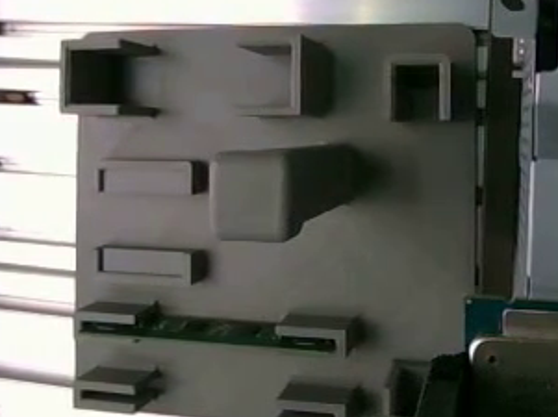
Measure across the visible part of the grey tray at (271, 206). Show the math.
Physical size ≈ 20.1 cm
Opposite edges: (78, 228), (475, 228)
Size in pixels = 475 - 78 = 397 px
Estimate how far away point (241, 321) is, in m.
0.360
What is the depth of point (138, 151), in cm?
37.3
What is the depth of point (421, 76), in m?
0.327
